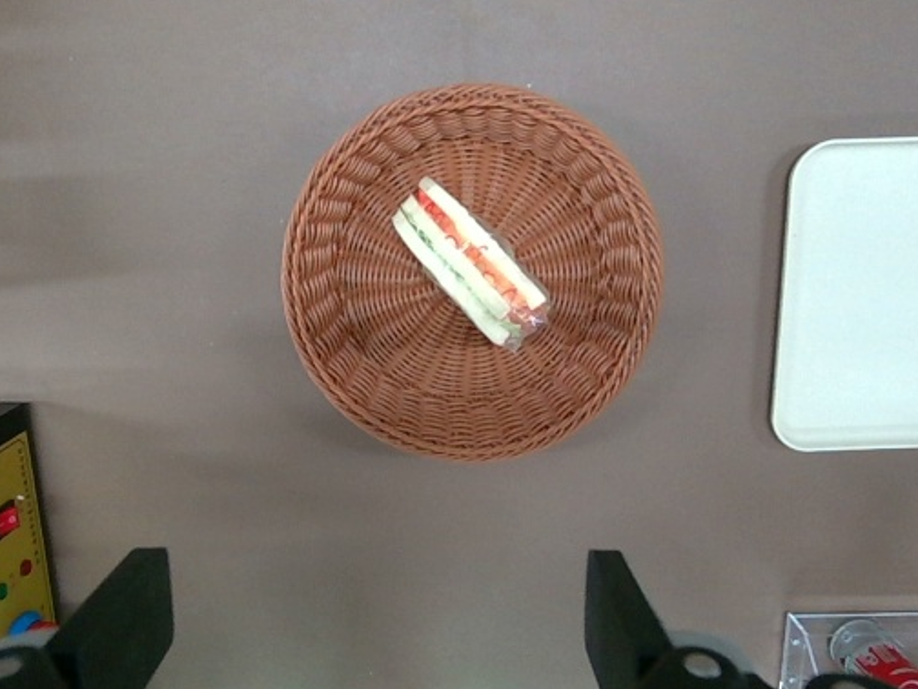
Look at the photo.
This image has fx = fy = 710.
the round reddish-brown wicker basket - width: 290 mm
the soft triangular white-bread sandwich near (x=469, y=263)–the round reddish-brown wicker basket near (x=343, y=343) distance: 147 mm
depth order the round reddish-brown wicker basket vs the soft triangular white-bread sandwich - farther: the round reddish-brown wicker basket
